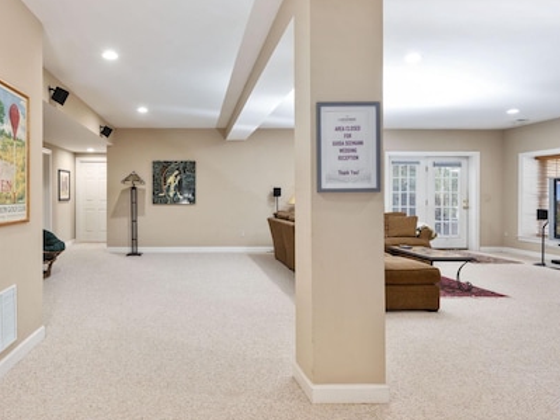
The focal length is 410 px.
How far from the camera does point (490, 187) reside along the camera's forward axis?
951 cm

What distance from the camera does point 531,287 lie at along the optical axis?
590cm

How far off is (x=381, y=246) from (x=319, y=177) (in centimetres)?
53

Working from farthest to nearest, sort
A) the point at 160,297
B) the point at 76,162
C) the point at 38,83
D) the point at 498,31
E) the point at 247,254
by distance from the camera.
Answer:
1. the point at 76,162
2. the point at 247,254
3. the point at 160,297
4. the point at 498,31
5. the point at 38,83

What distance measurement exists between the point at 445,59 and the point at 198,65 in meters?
2.62

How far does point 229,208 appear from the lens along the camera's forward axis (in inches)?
341

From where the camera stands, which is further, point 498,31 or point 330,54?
point 498,31

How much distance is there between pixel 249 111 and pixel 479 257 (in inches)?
212

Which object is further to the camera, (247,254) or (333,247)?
(247,254)

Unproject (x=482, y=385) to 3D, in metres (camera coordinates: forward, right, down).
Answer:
(2.84, 1.23, 1.09)

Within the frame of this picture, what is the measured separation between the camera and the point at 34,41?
9.62 feet

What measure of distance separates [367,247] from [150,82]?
3696 mm

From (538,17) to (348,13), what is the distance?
209 cm

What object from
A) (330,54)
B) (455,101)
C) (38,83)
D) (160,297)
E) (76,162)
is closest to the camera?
(330,54)

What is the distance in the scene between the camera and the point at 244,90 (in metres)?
5.18

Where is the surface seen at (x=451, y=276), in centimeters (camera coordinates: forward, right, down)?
(657, 247, 96)

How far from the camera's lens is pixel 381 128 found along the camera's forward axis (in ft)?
7.97

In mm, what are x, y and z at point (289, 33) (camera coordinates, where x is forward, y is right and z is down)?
(2877, 57, -1253)

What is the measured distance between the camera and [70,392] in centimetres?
238

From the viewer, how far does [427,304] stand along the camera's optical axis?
451 cm

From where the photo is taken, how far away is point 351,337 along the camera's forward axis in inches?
96.3

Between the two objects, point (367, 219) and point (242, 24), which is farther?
point (242, 24)

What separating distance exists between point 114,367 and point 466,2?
3.69 meters
